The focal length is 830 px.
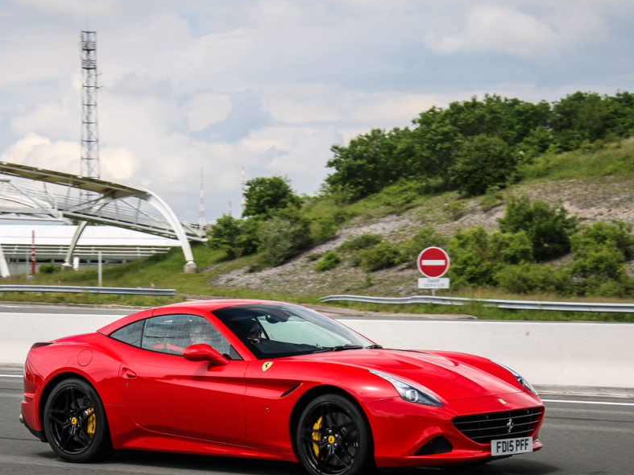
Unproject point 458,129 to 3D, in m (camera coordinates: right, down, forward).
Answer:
(12.69, -9.70, 74.77)

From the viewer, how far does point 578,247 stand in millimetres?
38050

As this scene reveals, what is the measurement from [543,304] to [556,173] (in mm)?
29806

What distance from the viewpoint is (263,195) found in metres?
68.1

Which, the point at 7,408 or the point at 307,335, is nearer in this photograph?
the point at 307,335

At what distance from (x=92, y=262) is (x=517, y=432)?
240 feet

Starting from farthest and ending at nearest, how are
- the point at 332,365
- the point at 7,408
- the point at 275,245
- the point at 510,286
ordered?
the point at 275,245, the point at 510,286, the point at 7,408, the point at 332,365

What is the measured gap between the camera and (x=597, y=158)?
5305 centimetres

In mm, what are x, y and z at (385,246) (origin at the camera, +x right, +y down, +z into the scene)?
(3659, 496, 44567)

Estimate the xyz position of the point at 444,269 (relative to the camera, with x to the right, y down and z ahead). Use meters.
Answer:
(3.38, 0.85, 22.15)

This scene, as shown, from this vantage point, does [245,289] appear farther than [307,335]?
Yes

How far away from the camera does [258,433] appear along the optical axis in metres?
5.85

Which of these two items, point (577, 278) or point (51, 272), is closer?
point (577, 278)

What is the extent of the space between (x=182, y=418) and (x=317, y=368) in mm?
1206

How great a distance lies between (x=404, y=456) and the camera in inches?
209

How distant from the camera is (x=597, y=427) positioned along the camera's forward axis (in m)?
8.05

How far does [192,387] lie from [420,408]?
1.81 m

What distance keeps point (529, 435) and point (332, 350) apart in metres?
1.56

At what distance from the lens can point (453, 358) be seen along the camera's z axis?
6.35 m

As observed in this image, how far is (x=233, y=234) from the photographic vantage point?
59938 millimetres

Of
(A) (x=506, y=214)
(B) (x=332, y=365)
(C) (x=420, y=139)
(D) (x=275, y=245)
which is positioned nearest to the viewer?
(B) (x=332, y=365)

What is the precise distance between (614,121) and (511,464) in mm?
71518

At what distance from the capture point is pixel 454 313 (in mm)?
26772
